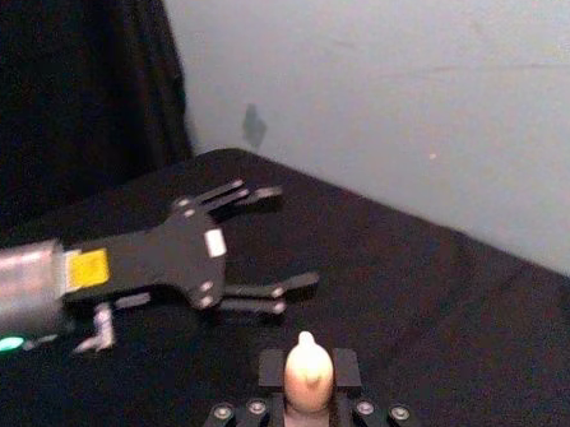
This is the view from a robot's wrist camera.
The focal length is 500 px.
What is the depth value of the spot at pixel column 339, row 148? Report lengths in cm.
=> 62.5 cm
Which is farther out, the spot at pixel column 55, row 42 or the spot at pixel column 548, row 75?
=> the spot at pixel column 55, row 42
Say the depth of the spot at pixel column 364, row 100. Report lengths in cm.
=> 55.8 cm
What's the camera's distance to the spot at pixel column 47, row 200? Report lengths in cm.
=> 83.8 cm
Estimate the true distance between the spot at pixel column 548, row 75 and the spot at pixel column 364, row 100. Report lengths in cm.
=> 20.8 cm
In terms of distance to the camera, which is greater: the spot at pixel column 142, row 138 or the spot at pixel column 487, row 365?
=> the spot at pixel column 142, row 138
